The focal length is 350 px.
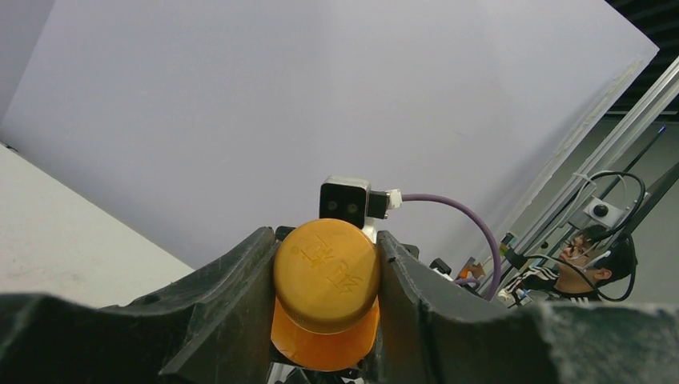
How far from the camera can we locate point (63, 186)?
678 millimetres

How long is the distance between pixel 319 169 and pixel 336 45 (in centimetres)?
25.2

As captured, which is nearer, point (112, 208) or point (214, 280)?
point (214, 280)

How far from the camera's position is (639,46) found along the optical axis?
0.702 meters

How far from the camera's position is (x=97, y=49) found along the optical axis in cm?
68.0

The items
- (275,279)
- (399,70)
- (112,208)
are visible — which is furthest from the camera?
(112,208)

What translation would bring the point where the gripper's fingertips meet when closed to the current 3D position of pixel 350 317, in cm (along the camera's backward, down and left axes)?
(3.7, 2.2, -0.9)

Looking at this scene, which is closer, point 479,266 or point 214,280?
point 214,280

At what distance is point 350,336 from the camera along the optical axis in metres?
0.128

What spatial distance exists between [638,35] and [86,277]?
3.678 ft

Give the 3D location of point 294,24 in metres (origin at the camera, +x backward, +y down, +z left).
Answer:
(-0.660, -0.329, 0.083)

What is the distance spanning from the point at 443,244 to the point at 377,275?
718 millimetres

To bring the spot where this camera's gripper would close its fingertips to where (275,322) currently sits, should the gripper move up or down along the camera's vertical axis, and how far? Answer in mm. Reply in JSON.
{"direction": "down", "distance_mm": 31}

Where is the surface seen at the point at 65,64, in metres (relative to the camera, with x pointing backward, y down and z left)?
(-0.690, -0.266, 0.549)

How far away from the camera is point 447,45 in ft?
2.229

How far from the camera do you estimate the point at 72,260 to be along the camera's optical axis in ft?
1.798

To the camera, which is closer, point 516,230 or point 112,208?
point 112,208

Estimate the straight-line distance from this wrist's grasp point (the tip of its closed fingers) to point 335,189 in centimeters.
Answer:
15.5

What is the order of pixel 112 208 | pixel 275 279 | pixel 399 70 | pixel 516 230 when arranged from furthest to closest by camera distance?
pixel 516 230 > pixel 112 208 > pixel 399 70 > pixel 275 279

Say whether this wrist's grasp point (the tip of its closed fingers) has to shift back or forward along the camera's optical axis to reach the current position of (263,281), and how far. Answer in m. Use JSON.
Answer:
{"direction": "back", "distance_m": 0.036}

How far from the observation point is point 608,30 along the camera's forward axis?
0.696 m

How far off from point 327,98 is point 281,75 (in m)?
0.101

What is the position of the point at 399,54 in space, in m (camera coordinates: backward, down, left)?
(-0.678, -0.280, -0.123)

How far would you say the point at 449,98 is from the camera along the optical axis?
2.304ft

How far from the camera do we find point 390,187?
738 mm

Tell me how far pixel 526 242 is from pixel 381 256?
0.675 meters
